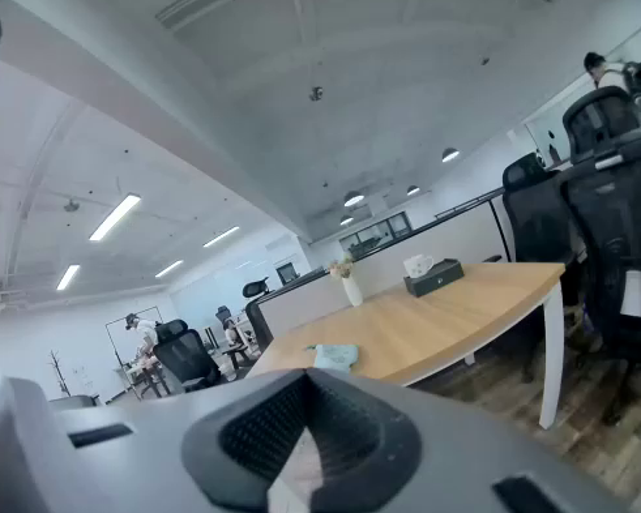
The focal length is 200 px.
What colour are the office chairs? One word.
Black
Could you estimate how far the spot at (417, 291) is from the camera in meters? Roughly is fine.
0.8 meters, roughly.
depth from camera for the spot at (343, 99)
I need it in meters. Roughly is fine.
It's roughly 2.8 meters from the lens.
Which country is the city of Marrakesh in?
Marrakesh is in Morocco.
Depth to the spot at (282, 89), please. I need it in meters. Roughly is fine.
Approximately 2.2 meters.
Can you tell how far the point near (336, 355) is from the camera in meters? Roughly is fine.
It's about 0.6 meters away.
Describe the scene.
This is a tilted, wide-angle view of a bright office with a white ceiling, strip lights and black mesh chairs. A wooden-topped table in the middle holds a few small items, and a low partition runs behind it. A couple of people are visible in the background, and part of the grey gripper fills the bottom of the picture.
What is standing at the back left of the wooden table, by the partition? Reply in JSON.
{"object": "white vase with flowers"}
